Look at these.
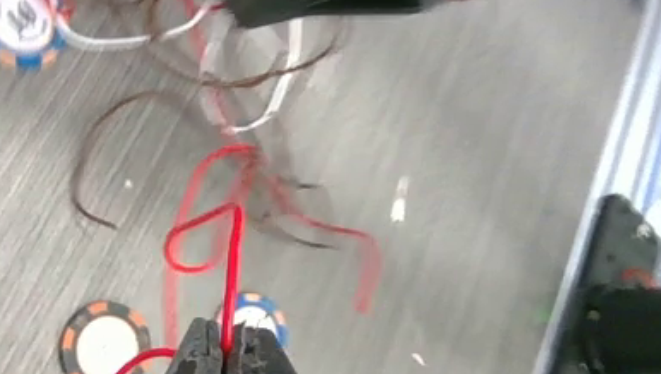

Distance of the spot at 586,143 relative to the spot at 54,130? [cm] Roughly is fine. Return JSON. {"value_cm": 39}
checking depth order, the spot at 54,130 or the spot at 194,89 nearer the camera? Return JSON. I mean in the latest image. {"value": "spot at 54,130"}
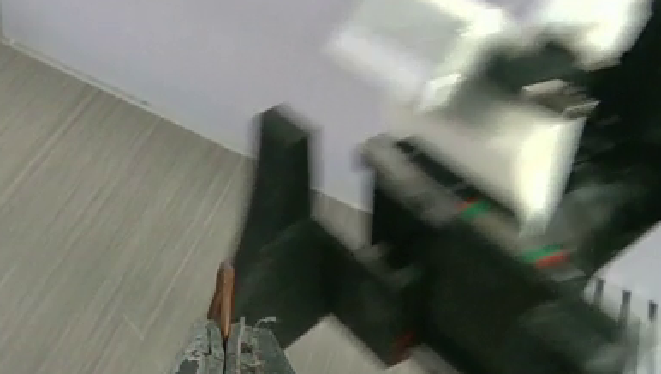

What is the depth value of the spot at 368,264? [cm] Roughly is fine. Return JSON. {"value_cm": 26}
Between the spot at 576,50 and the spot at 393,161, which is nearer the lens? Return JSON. {"value": "spot at 576,50"}
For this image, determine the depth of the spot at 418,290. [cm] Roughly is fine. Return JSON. {"value_cm": 25}
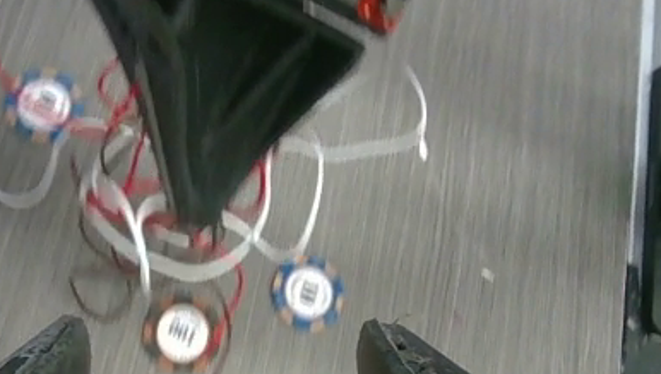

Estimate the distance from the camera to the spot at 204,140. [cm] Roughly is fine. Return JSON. {"value_cm": 22}
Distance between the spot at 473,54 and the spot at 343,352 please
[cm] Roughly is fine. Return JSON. {"value_cm": 22}
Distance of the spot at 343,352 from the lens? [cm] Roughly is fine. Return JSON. {"value_cm": 40}
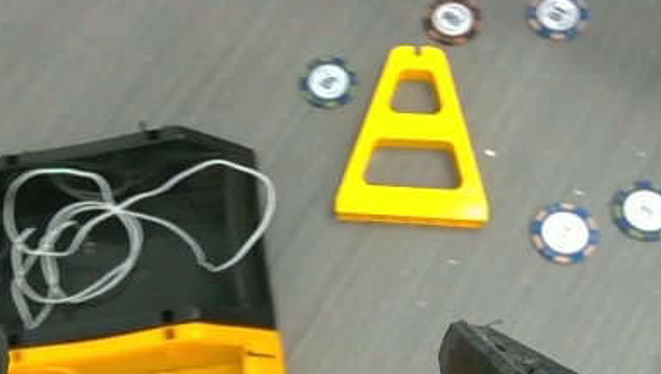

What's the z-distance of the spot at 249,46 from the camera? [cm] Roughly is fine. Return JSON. {"value_cm": 55}
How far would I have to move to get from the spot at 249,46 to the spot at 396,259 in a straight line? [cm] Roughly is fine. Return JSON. {"value_cm": 19}
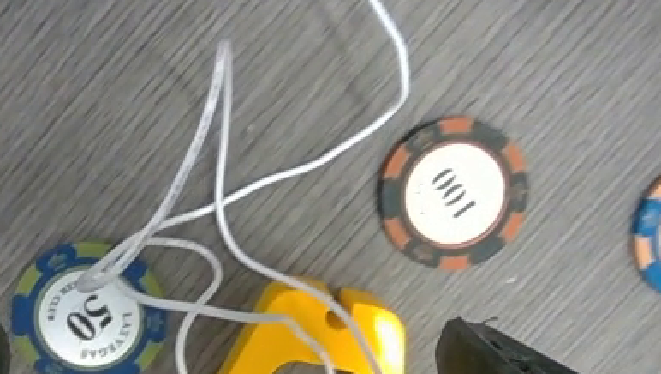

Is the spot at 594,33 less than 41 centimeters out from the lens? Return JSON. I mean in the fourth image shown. {"value": false}
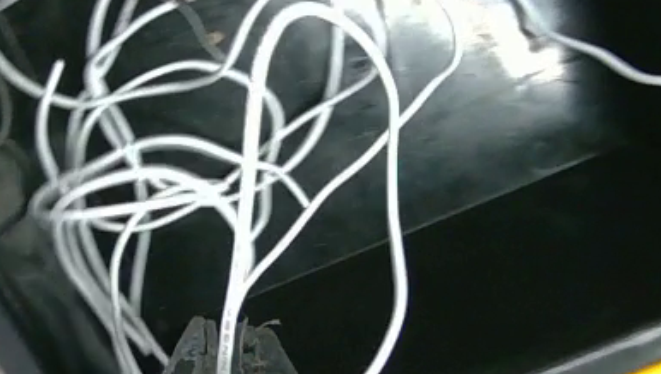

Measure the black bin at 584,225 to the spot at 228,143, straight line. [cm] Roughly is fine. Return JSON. {"value_cm": 9}
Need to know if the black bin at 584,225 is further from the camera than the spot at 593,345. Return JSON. {"value": true}
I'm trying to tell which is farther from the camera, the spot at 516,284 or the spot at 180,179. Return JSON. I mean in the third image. {"value": "spot at 516,284"}
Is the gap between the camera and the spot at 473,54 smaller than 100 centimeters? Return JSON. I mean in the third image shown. {"value": true}
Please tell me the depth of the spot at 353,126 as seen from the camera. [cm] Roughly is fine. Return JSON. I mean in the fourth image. {"value_cm": 53}
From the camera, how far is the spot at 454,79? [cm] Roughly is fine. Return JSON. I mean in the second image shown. {"value_cm": 18}
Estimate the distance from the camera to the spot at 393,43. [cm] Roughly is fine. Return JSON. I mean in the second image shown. {"value_cm": 19}
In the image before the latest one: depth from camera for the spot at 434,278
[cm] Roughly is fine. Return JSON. {"value_cm": 20}
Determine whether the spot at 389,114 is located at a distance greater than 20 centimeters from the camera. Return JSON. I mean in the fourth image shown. {"value": true}
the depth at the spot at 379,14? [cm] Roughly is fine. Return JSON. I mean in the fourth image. {"value_cm": 56}
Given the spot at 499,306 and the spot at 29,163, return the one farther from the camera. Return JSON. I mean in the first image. {"value": "spot at 499,306"}
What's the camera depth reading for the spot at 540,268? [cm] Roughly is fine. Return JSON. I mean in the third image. {"value_cm": 46}
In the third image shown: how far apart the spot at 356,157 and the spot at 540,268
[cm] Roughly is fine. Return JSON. {"value_cm": 13}
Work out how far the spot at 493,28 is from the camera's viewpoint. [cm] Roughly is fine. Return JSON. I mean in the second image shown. {"value_cm": 18}
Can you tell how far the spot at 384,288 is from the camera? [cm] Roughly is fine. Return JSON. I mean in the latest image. {"value_cm": 19}
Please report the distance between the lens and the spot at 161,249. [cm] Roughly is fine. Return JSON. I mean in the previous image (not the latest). {"value_cm": 19}
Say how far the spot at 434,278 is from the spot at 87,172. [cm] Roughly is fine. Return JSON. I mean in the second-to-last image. {"value_cm": 10}
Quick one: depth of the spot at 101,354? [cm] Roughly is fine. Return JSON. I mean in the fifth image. {"value_cm": 19}
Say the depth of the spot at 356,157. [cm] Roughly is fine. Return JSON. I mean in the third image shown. {"value_cm": 44}
